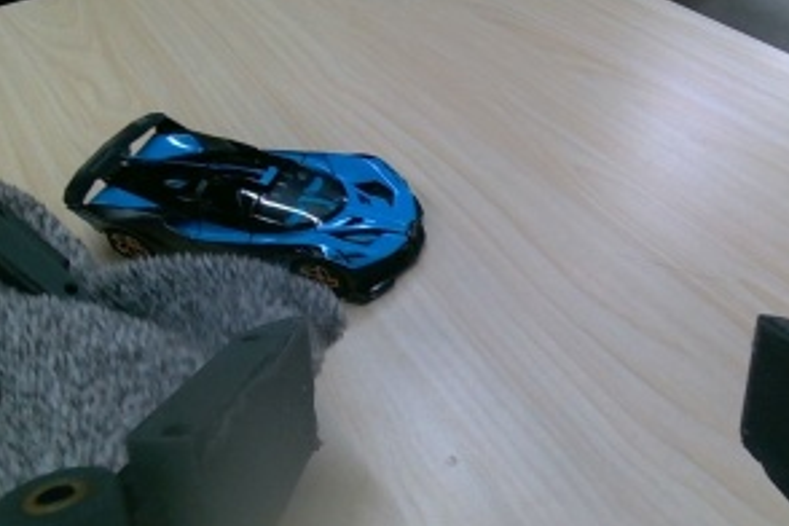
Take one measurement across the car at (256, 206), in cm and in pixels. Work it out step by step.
Real span: about 15.7 cm
Edge pixels: (77, 172), (422, 239)
Apparent span = sqrt((422 - 77)^2 + (239 - 172)^2) = 351 px
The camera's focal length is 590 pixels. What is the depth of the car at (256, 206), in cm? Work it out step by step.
Distance = focal length * real span / apparent span = 590 * 15.7 / 351 = 26.4 cm
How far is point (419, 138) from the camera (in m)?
0.317
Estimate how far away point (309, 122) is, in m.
0.330
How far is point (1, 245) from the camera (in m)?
0.145
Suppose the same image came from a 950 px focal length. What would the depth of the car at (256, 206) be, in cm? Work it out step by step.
Distance = focal length * real span / apparent span = 950 * 15.7 / 351 = 42.5 cm
